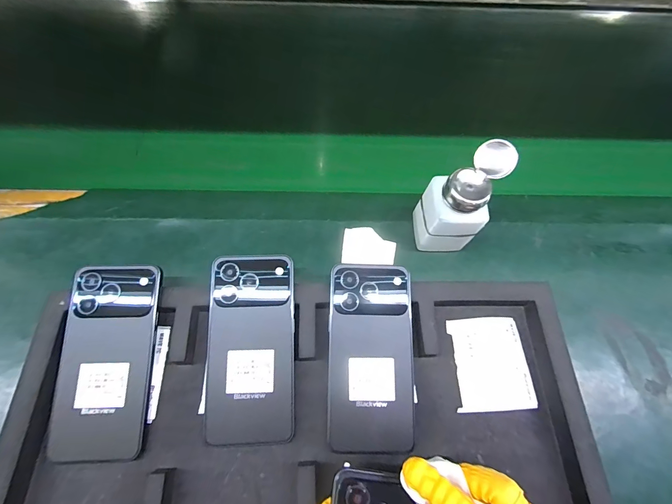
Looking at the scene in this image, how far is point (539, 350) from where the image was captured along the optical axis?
325 mm

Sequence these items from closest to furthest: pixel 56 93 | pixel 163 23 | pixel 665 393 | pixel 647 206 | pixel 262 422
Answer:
pixel 262 422, pixel 665 393, pixel 647 206, pixel 163 23, pixel 56 93

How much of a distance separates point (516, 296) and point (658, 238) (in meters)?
0.227

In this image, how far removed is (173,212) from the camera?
387 mm

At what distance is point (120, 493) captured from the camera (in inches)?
10.49

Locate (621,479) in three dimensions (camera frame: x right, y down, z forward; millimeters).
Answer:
(255, 203, 298)

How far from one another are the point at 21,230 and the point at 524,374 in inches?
21.66

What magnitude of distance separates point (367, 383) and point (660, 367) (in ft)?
1.001

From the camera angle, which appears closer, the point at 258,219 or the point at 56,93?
the point at 258,219

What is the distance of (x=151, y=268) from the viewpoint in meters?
0.310

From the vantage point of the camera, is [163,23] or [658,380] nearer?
[658,380]

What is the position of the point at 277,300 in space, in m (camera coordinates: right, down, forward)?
(-0.054, 0.045, 0.310)

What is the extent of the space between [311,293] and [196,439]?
158 mm

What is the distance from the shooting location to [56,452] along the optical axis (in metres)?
0.266

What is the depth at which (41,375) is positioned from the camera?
0.283 meters

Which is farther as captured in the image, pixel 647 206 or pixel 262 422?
pixel 647 206

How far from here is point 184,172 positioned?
0.516 metres

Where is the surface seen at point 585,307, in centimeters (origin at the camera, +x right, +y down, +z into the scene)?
(27.1, 6.1, 36.2)

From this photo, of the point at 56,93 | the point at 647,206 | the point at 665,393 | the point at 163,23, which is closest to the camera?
the point at 665,393

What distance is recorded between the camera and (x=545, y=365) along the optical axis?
317 millimetres

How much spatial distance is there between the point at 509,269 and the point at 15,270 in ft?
1.736

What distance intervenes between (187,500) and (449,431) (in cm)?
22.7

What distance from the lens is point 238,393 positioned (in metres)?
0.288
